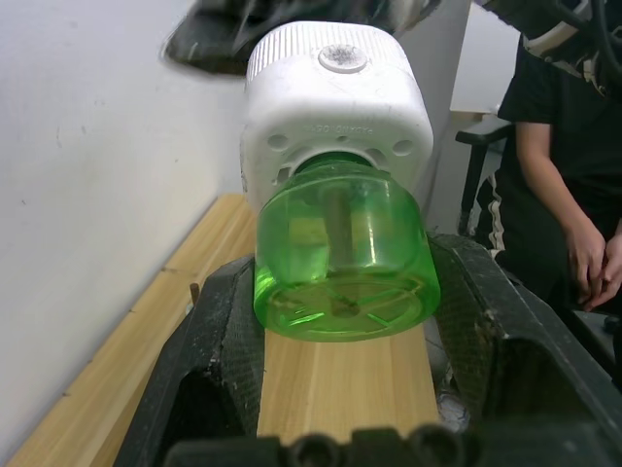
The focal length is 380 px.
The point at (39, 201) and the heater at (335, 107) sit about 0.264m from each other.
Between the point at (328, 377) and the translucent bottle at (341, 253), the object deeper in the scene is the point at (328, 377).
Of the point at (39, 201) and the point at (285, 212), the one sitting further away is the point at (39, 201).
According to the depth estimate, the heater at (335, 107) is 0.090m from the camera.
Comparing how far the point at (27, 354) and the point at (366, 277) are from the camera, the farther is the point at (27, 354).
